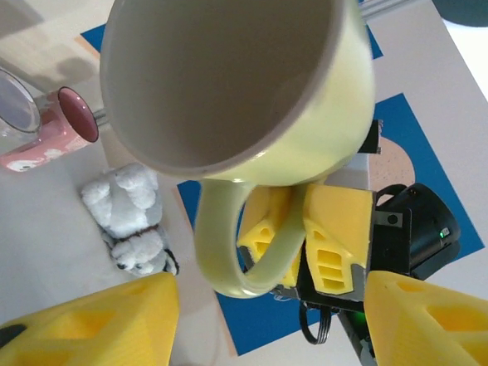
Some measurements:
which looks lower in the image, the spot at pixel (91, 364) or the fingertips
In the image, the spot at pixel (91, 364) appears lower than the fingertips.
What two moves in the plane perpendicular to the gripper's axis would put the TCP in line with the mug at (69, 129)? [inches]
Go 10.4 in to the left and 2.7 in down.
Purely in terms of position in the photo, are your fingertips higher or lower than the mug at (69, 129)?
In the photo, the fingertips appear lower than the mug at (69, 129).
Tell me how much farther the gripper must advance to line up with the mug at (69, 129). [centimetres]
That'd be 33.5 cm.
